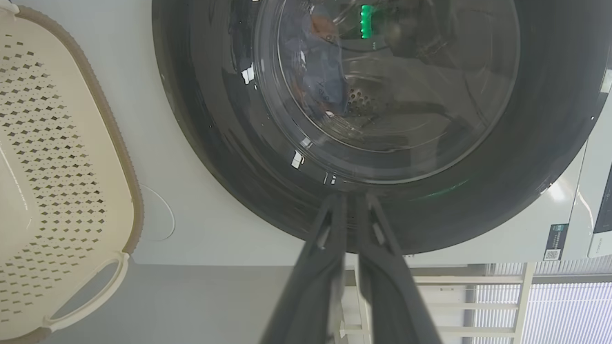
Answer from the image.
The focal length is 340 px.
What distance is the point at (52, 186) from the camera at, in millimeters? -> 466
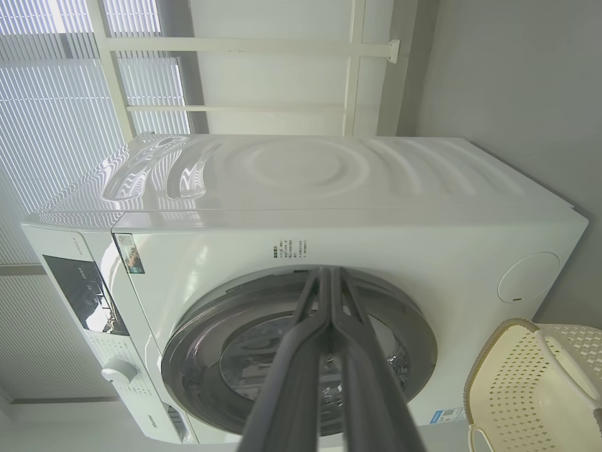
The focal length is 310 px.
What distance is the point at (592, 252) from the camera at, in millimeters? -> 450
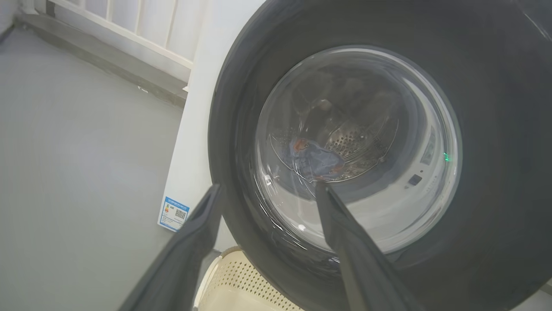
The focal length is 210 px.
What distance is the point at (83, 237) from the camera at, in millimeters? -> 488
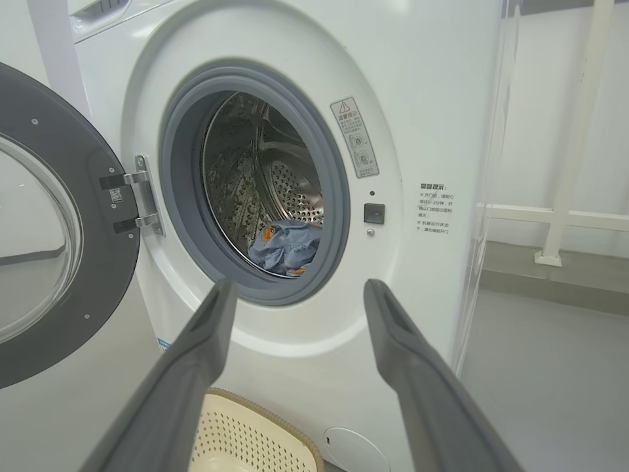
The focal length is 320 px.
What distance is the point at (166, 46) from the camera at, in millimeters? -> 444
